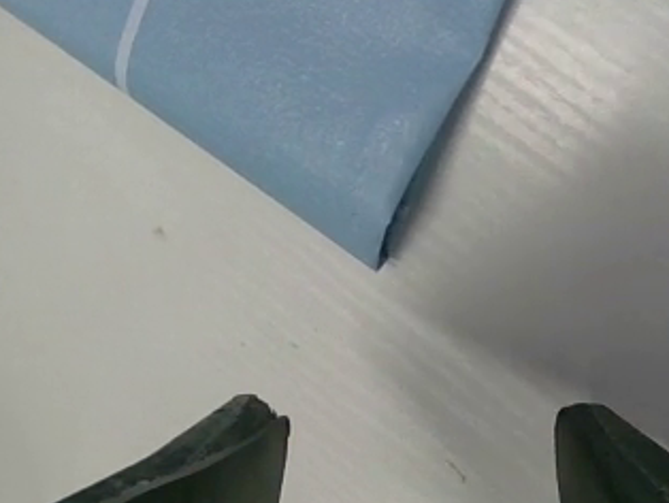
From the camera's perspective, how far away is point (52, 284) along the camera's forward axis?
0.246 m

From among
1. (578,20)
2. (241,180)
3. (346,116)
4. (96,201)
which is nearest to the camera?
(578,20)

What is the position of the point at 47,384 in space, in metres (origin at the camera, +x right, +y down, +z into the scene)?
(-0.088, 0.042, 0.269)

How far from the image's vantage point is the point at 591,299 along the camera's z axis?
0.146 meters

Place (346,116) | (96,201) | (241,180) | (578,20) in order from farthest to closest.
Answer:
1. (96,201)
2. (241,180)
3. (346,116)
4. (578,20)

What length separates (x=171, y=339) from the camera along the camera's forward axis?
0.224 metres

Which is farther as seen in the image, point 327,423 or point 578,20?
point 327,423

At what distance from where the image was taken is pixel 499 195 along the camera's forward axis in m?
0.150

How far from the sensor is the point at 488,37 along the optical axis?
0.138 m

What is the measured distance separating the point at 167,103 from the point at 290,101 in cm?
3.0

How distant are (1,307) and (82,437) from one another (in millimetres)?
47

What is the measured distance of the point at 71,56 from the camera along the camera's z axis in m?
0.206

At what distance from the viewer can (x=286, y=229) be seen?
0.607ft

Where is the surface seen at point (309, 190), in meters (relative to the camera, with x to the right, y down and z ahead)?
(-0.004, -0.012, 0.165)

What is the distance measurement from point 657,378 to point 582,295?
0.020 meters

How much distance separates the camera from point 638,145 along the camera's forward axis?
131mm

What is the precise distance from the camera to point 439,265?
163 millimetres

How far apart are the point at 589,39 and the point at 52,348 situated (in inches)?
7.45

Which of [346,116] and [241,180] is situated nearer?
[346,116]

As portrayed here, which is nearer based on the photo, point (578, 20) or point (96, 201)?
point (578, 20)

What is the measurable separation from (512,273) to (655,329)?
28 mm

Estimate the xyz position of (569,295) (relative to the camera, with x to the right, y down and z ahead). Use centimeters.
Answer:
(4.3, 0.8, 14.8)

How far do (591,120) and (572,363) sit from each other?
0.046 m
